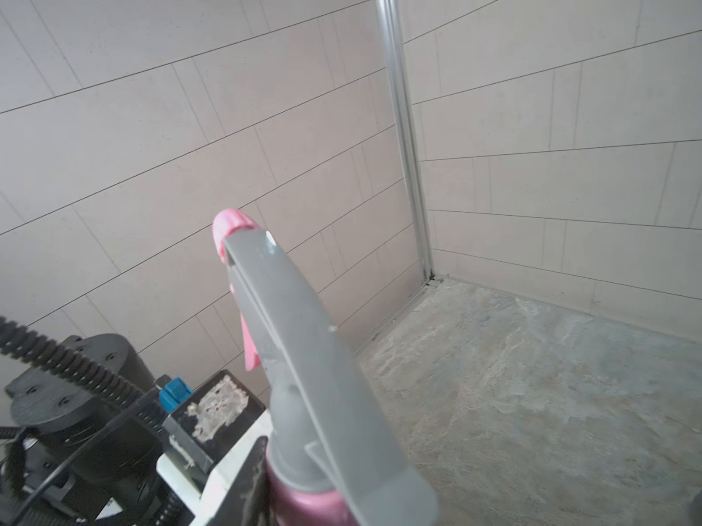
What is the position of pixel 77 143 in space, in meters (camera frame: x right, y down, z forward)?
(-0.399, -0.162, 0.395)

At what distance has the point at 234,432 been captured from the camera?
0.10m

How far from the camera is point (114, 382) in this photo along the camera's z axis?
0.363ft

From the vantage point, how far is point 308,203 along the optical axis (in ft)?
2.17

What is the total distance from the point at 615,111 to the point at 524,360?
422 mm

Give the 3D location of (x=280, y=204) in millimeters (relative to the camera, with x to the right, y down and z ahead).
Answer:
(-153, -114, 619)

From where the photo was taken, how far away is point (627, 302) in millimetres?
638

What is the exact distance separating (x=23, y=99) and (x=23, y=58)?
46mm

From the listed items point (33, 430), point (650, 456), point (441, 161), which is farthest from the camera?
point (441, 161)

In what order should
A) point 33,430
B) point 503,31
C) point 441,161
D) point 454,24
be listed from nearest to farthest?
point 33,430 < point 503,31 < point 454,24 < point 441,161

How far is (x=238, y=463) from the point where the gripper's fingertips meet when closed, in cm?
3.3

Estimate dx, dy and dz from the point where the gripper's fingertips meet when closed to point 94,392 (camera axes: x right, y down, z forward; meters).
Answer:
(-0.095, -0.006, 0.016)

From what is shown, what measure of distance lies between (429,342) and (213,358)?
0.50 metres

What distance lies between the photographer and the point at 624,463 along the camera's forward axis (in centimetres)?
45.8

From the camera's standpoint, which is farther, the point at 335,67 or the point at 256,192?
the point at 335,67

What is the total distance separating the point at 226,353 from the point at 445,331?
1.707ft

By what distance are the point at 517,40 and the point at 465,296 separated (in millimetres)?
518

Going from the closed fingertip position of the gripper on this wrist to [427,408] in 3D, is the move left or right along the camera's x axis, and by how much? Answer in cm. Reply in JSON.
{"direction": "right", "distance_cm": 15.9}

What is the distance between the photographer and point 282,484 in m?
0.07

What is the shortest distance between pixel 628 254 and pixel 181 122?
82.0 cm

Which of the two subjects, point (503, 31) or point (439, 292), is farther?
point (439, 292)

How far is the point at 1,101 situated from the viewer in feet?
1.12

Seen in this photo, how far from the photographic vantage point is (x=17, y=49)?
346 mm

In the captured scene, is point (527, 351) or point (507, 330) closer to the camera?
point (527, 351)

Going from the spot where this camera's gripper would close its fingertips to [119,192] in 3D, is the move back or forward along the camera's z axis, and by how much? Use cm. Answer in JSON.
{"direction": "forward", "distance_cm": 34.5}

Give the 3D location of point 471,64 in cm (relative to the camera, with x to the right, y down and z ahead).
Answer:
(22.6, -35.3, 61.6)

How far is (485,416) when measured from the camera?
55.8 centimetres
